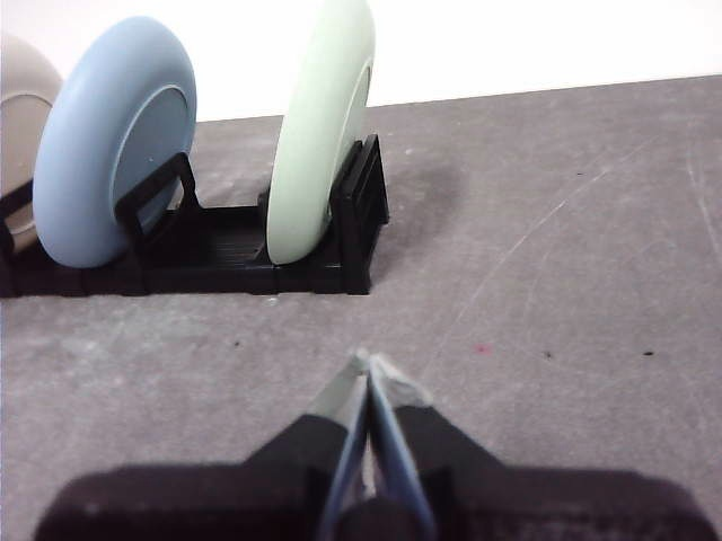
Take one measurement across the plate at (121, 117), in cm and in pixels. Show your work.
Actual size ≈ 17.8 cm
Edges: (43, 246), (177, 39)
Apparent size = √((177 − 43)² + (246 − 39)²) = 247 px
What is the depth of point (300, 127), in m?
0.276
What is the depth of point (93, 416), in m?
0.300
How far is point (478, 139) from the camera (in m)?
0.581
